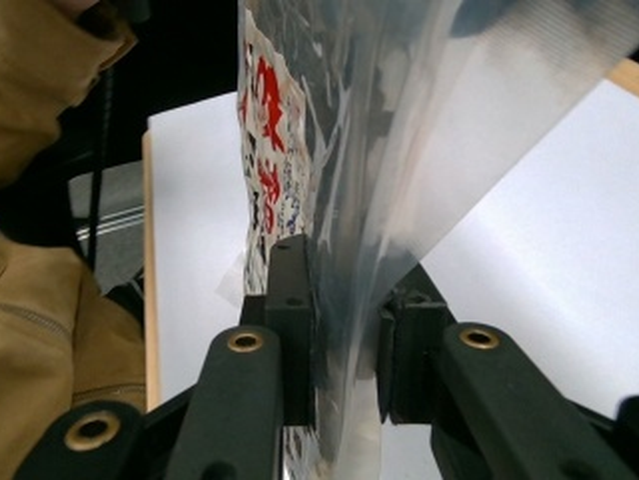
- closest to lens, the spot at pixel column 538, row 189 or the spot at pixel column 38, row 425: the spot at pixel column 38, row 425
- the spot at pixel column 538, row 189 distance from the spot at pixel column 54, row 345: 0.398 m
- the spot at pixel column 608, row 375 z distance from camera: 0.267 m
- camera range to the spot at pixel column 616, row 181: 0.380 m
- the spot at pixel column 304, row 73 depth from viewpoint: 0.084 m
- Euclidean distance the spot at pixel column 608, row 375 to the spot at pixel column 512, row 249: 0.108 m
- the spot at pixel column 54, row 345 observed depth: 0.283 m
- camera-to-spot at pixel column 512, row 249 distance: 0.342 m
